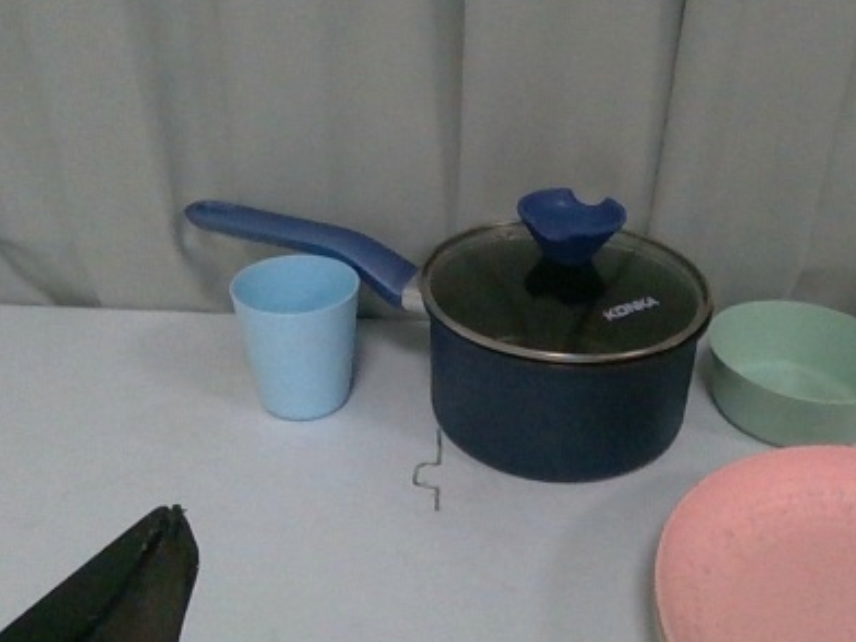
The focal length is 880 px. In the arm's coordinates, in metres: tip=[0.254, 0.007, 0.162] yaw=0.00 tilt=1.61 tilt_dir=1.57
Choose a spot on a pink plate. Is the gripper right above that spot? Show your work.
Pink plate: at (789, 640)
Spot straight below the gripper: below the image
Error right in the image ≈ 0.153 m
Error up in the image ≈ 0.203 m
Image right, in the arm's axes = (cos(yaw), sin(yaw)) = (cos(0.00), sin(0.00)) = (1.000, 0.000)
Image up, in the arm's axes = (-sin(yaw), cos(yaw)) = (0.000, 1.000)
Move = error right × image right + error up × image up = 0.153 × (1.000, 0.000) + 0.203 × (0.000, 1.000) = (0.153, 0.203) m
Target = tip + move = (0.254, 0.007) + (0.153, 0.203) = (0.407, 0.210) m
Distance to move = √(0.153² + 0.203²) = 0.254 m
Lined up (within 0.02 m)? 0.254 ≥ 0.02, so no
